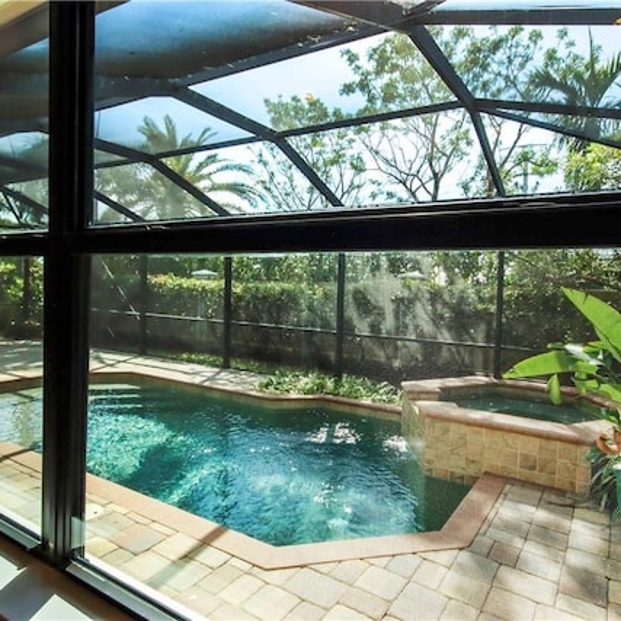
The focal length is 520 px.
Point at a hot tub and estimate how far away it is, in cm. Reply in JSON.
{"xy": [496, 432], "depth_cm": 439.4}
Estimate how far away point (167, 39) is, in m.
2.994
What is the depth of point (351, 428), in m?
3.938
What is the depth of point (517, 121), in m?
2.045
